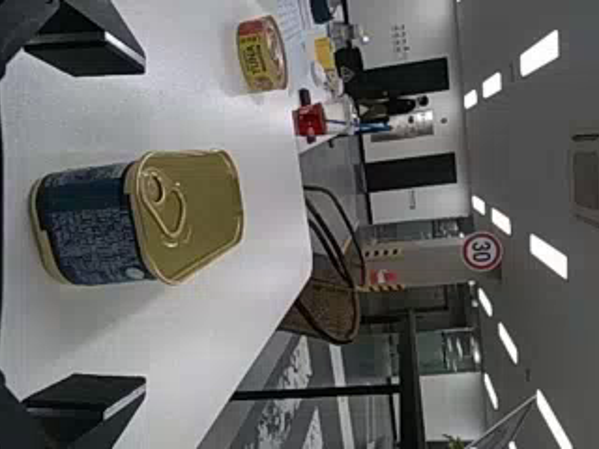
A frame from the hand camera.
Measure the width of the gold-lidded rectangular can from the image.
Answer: Best guess: 1.9 inches.
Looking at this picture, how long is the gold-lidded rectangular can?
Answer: About 4.3 inches, I think.
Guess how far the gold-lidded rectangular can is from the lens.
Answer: Roughly 7.6 inches from the viewpoint.
